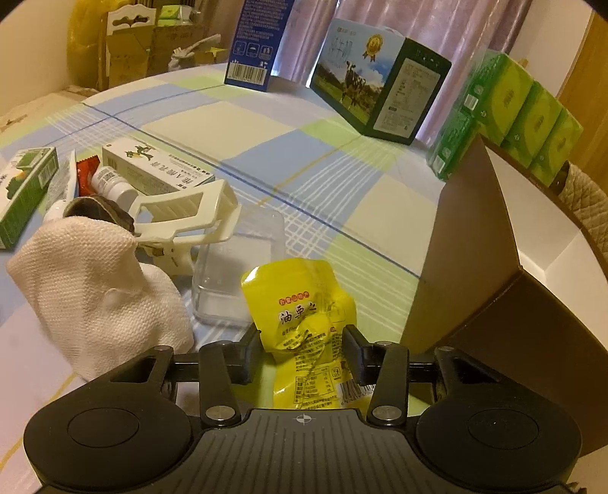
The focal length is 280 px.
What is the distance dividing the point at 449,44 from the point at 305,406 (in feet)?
4.95

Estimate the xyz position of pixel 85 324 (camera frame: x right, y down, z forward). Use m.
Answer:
(-0.094, 0.027, 0.094)

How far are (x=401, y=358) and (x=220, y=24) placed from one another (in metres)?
1.96

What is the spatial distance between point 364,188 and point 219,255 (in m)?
0.21

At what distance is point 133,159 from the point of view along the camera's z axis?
0.21m

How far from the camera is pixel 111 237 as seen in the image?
0.09m

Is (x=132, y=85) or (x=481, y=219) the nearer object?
(x=481, y=219)

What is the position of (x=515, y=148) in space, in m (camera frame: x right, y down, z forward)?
(0.374, -0.203, 0.369)

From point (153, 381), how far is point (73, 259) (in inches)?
2.62

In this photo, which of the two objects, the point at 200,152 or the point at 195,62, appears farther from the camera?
the point at 195,62

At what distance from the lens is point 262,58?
0.44 metres

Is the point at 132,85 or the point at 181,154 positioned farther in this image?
the point at 132,85

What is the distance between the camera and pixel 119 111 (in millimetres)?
317

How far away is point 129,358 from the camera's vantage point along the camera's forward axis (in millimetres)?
105

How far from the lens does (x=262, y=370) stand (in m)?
0.15

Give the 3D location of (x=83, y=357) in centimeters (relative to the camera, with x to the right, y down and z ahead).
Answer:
(-10.3, 4.4, 9.8)

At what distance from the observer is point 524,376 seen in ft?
0.37

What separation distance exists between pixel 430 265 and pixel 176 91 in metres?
0.49

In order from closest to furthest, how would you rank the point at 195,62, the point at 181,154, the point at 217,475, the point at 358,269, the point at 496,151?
the point at 217,475
the point at 358,269
the point at 181,154
the point at 496,151
the point at 195,62

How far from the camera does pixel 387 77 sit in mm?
382

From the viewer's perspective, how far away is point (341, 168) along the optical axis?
352mm

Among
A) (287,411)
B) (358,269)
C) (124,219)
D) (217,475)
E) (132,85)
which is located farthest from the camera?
(132,85)

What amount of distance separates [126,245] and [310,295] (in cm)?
8.7
